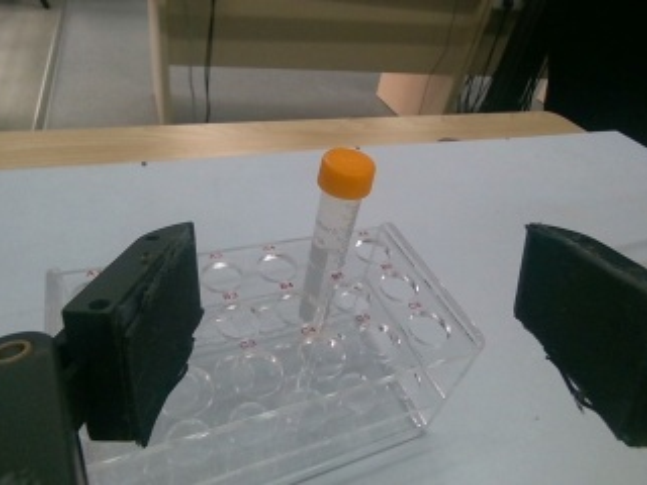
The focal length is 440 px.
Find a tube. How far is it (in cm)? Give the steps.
Location: (336, 229)
Edge pixels: (299, 314), (354, 151)
Size in pixels = √((354 - 299)² + (314 - 151)²) = 172 px
Real size ≈ 6.7 cm
Distance from the camera = focal length · real size / size in pixels = 440 · 6.7 / 172 = 17.1 cm
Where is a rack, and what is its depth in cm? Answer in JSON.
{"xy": [310, 372], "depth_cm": 15.6}
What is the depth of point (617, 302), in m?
0.074
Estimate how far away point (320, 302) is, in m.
0.180
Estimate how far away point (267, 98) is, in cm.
215.5
